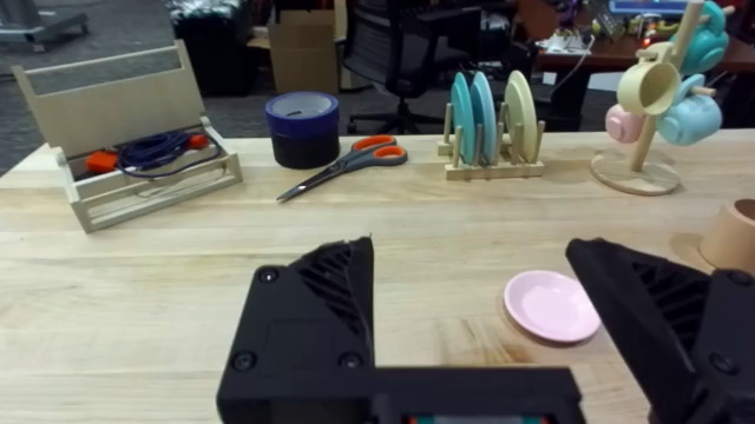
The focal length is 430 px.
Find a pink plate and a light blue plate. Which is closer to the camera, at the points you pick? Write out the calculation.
Pink plate: at (546, 299), depth ≈ 38.1 cm
Light blue plate: at (460, 90), depth ≈ 50.2 cm
Compare the depths: 38.1 < 50.2
Closer to the camera: pink plate
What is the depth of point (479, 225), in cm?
47.6
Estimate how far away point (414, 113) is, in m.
2.56
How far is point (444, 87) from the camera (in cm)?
303.6
